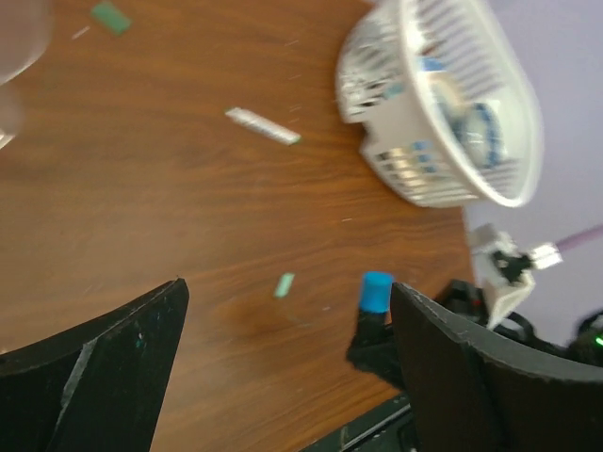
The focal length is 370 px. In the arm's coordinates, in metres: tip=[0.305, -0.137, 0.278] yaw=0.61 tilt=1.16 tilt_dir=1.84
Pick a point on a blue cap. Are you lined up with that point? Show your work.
Blue cap: at (378, 282)
Spot straight below the gripper: (128, 299)
Error right in the image ≈ 0.159 m
Error up in the image ≈ 0.013 m
Image right, in the arm's axes = (cos(yaw), sin(yaw)) = (cos(0.61), sin(0.61)) = (0.820, 0.573)
Image up, in the arm's axes = (-sin(yaw), cos(yaw)) = (-0.573, 0.820)
Move = error right · image right + error up · image up = 0.159 · (0.820, 0.573) + 0.013 · (-0.573, 0.820) = (0.123, 0.102) m
Goal = tip + move = (0.305, -0.137) + (0.123, 0.102) = (0.428, -0.035) m
Distance to move = √(0.123² + 0.102²) = 0.160 m
Lined up (within 0.02 m)? 0.160 ≥ 0.02, so no
